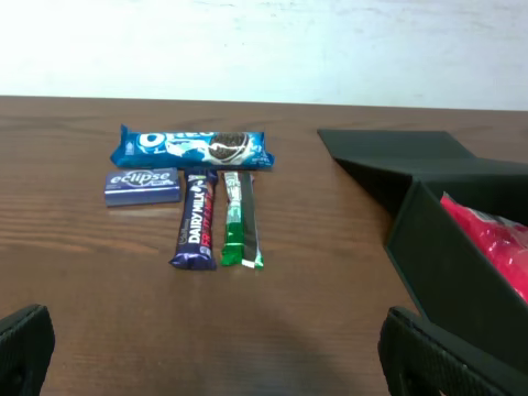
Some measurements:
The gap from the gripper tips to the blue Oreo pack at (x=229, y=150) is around 0.33 m.
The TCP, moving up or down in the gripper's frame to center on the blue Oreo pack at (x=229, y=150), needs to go 0.06 m down.
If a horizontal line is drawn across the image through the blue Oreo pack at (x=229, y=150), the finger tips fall below it.
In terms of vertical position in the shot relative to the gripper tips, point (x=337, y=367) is further down.
